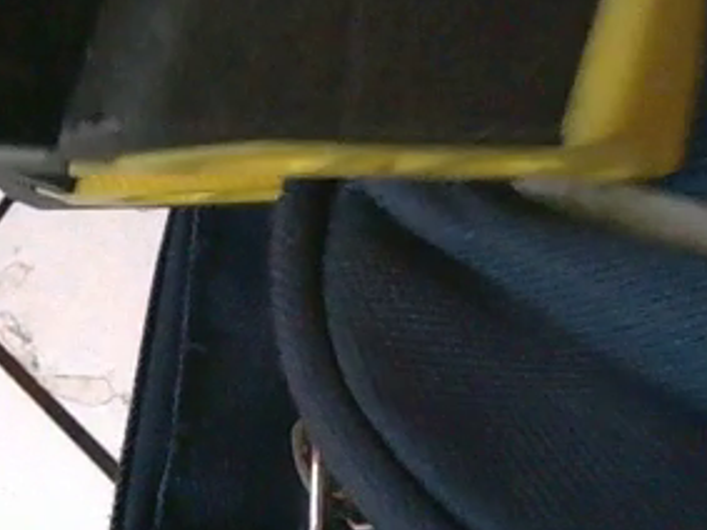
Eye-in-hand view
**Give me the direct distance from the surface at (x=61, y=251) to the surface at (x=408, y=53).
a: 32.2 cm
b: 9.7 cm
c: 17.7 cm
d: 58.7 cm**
c

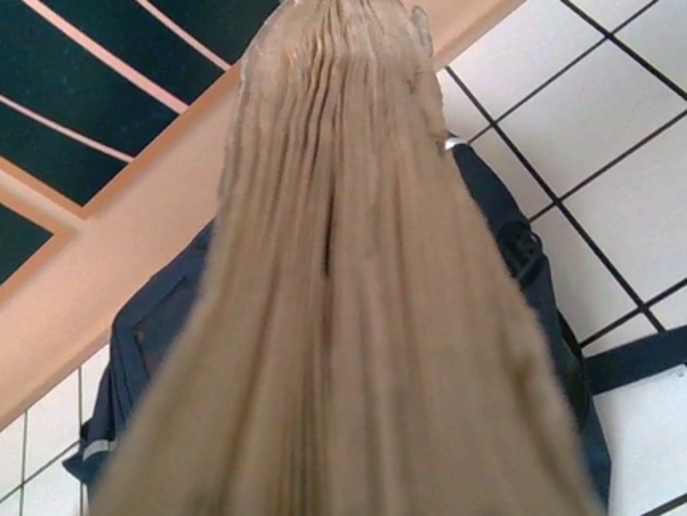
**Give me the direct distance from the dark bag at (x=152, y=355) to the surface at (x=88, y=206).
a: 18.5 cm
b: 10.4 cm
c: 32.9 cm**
a

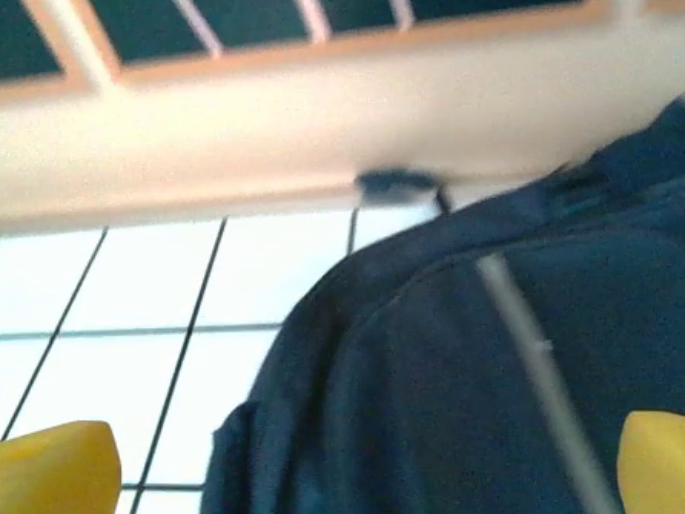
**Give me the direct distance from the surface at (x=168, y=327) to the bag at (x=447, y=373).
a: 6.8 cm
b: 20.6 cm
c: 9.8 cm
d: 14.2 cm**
b

